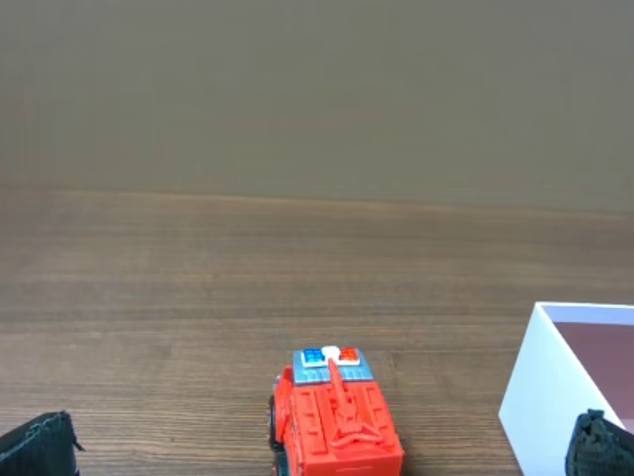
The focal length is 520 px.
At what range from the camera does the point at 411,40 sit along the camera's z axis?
547 millimetres

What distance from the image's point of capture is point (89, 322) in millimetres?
396

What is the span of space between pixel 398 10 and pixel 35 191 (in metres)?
0.456

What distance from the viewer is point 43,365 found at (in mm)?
351

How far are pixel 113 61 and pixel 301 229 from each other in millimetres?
266

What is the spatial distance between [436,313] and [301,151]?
26.4 centimetres

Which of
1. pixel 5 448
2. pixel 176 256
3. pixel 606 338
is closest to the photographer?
pixel 5 448

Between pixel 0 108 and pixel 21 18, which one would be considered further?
pixel 0 108

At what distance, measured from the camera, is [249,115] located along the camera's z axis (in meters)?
0.581

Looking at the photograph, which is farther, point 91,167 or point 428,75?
point 91,167

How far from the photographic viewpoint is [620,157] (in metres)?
0.616

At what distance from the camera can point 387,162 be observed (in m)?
0.612

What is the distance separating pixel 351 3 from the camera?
0.529 metres

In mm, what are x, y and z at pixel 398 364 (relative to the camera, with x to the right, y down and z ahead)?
(60, 92, 373)

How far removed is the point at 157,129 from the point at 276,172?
14.2cm

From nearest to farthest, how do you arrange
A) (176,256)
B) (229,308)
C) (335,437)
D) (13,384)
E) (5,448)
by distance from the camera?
(5,448), (335,437), (13,384), (229,308), (176,256)

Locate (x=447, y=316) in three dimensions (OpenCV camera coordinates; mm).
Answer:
(110, 66, 430)

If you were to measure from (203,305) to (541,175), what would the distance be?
438 millimetres

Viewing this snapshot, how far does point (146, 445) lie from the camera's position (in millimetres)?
297

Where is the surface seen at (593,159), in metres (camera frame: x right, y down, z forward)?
(0.334, -0.095, 0.616)

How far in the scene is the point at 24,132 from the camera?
1.917ft

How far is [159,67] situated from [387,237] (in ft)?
0.993

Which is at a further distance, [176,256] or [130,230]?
[130,230]
